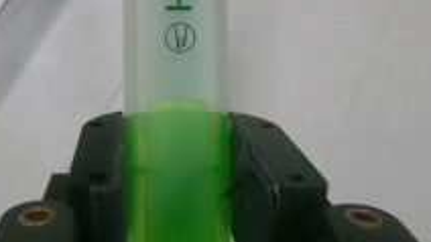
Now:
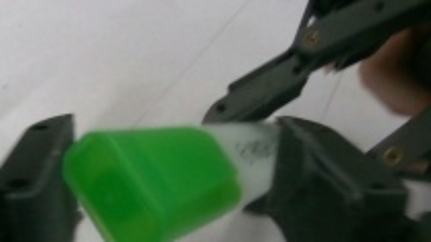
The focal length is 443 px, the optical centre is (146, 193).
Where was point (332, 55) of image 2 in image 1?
moved
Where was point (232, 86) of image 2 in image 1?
moved
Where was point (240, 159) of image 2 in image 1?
moved
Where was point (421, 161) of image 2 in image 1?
moved
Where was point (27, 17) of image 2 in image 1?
out of view
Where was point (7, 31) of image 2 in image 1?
out of view
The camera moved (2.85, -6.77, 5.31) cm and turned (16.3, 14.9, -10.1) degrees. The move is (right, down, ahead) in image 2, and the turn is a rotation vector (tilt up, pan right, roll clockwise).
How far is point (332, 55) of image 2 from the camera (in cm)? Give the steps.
Match in image 1: it moved, so can't triangulate
Estimated depth ≈ 14.8 cm
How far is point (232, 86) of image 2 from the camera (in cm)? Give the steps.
Match in image 1: it moved, so can't triangulate
Estimated depth ≈ 15.3 cm
